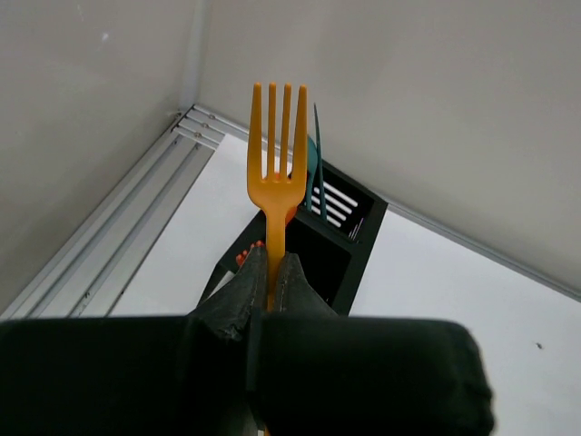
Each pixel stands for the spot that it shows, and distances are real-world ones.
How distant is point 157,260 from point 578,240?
2.290ft

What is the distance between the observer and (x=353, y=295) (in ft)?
0.961

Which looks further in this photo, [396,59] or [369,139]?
[369,139]

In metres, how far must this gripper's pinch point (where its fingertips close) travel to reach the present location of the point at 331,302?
0.146

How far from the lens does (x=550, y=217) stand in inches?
23.89

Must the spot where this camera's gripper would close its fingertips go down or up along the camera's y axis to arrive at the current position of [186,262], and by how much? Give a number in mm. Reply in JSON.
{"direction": "down", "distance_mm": 29}

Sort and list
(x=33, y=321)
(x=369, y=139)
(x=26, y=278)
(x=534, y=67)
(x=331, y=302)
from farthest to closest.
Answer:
1. (x=369, y=139)
2. (x=534, y=67)
3. (x=26, y=278)
4. (x=331, y=302)
5. (x=33, y=321)

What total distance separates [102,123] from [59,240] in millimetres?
136

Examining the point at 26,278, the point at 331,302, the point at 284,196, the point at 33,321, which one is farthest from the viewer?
the point at 26,278

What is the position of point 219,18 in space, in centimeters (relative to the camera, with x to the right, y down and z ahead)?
(-10.3, -29.3, 51.1)

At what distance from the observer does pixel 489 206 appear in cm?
62.1

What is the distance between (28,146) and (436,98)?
497mm

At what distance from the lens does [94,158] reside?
1.288 ft

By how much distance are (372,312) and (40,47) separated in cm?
42.4

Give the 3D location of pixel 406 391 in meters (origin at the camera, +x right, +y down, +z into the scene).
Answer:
(0.010, 0.014, 0.030)

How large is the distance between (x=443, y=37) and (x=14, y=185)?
503mm

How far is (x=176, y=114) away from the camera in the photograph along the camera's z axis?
1.919 feet

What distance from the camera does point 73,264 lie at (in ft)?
1.204

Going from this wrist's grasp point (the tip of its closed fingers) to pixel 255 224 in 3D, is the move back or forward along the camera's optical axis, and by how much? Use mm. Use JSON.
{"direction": "forward", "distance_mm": 144}

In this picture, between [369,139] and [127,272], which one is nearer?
[127,272]

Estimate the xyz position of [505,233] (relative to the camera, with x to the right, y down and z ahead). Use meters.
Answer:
(0.398, 0.023, 0.655)

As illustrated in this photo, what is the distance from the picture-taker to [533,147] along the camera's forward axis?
53.0cm

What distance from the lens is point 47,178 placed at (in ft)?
1.063

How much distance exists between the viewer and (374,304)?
18.33 inches

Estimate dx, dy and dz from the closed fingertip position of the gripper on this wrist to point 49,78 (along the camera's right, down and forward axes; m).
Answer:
(-0.180, -0.126, 0.122)

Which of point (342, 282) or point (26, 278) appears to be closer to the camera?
point (342, 282)

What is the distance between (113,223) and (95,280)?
76 mm
